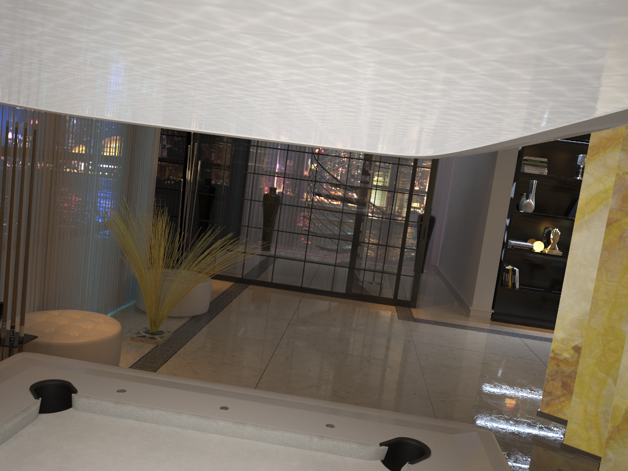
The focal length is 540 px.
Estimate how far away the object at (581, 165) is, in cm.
663.6
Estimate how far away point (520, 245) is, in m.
6.725
